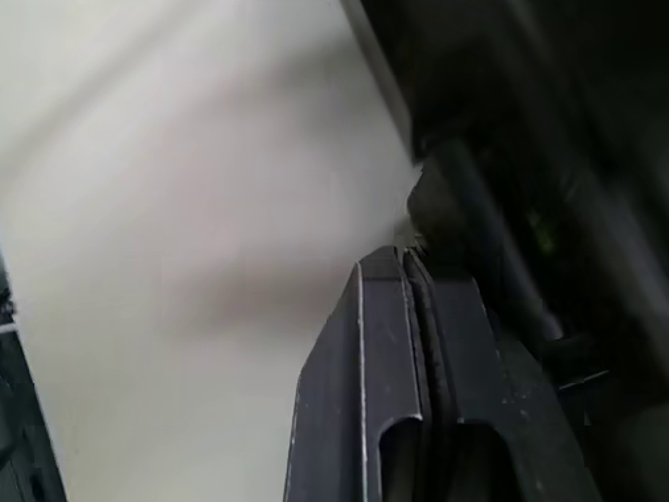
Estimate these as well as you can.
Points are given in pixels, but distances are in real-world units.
**Estimate the distance that separates the spot at <336, 308> and the spot at <533, 466>. Reply in plain English.**
The distance from the spot at <336, 308> to the spot at <533, 466> is 33 millimetres.

**what is distance of the spot at <336, 308> to the camera
Reply in plain English.**
The spot at <336, 308> has a depth from the camera of 76 millimetres.

**Need the closer of the spot at <505, 139> and the spot at <533, 466> to the camera. Reply in plain English.**
Depth-wise, of the spot at <505, 139> and the spot at <533, 466>, the nearer is the spot at <533, 466>.

**Is distance camera to the spot at <436, 423> smaller than 39 millimetres? (yes/no)**
No.

**Estimate the distance from the camera to the spot at <345, 406>. Reply in plain English.**
The spot at <345, 406> appears at a camera distance of 61 millimetres.

**The spot at <592, 361>: less than 40 millimetres from camera? (yes/no)**
No.

**the depth at the spot at <429, 320>? Reply in plain English.**
The distance from the camera to the spot at <429, 320> is 70 millimetres.

